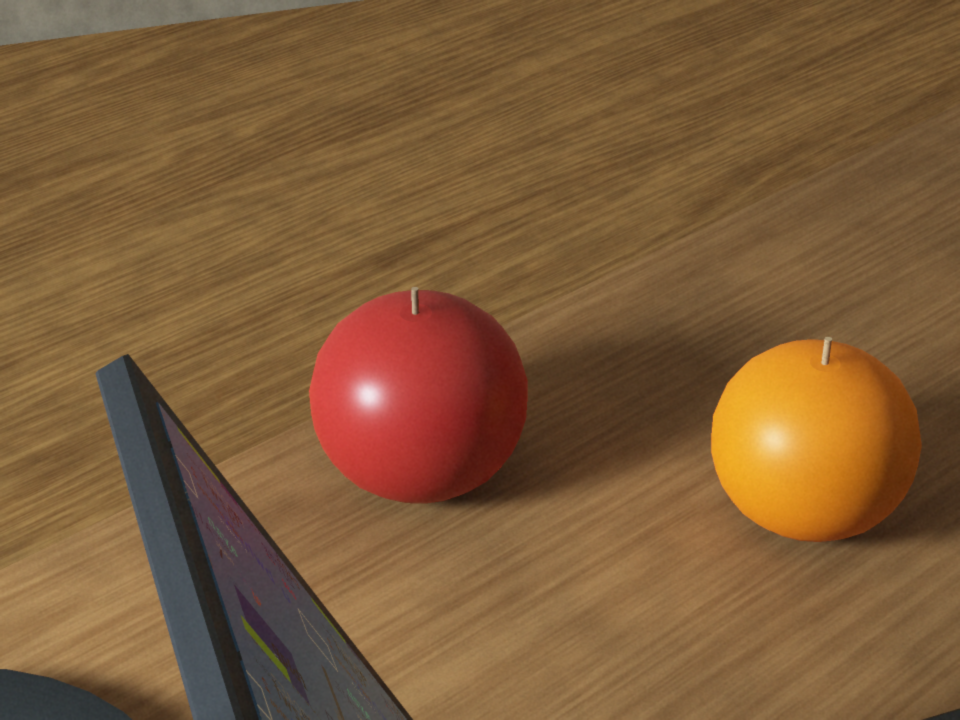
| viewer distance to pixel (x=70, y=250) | 234cm |
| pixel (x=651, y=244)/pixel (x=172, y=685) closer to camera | pixel (x=172, y=685) |
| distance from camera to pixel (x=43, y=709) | 52cm |
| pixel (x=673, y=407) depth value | 67cm |
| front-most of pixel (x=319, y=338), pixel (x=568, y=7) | pixel (x=319, y=338) |
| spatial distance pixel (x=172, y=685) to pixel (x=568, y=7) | 258cm |
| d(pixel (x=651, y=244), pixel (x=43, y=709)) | 188cm |
